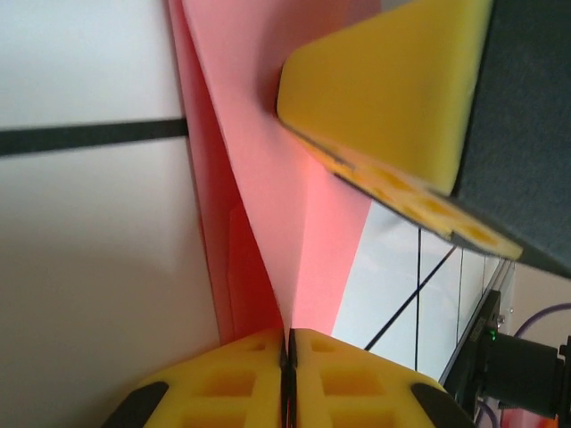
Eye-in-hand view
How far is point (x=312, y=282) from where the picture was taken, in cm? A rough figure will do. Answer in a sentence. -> Looking through the camera, point (x=312, y=282) is about 11 centimeters away.
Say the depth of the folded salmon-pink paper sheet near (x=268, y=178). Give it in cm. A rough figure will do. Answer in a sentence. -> Relative to the camera, the folded salmon-pink paper sheet near (x=268, y=178) sits at a depth of 9 centimeters.
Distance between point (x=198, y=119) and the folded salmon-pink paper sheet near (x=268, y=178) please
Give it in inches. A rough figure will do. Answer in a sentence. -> The 3D distance between point (x=198, y=119) and the folded salmon-pink paper sheet near (x=268, y=178) comes to 1 inch.
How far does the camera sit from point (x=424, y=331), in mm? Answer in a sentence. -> Point (x=424, y=331) sits 220 millimeters from the camera.
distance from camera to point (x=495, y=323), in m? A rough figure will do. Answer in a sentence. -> From the lens, point (x=495, y=323) is about 0.41 meters away.
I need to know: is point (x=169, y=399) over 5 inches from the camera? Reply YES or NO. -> NO
